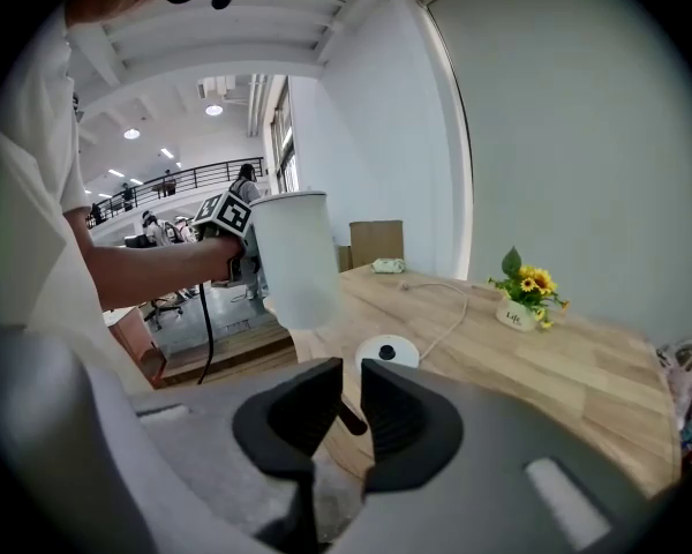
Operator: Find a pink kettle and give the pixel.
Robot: Can't see any pink kettle
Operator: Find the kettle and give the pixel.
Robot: (293, 271)
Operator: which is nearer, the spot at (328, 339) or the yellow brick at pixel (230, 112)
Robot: Yellow brick not found
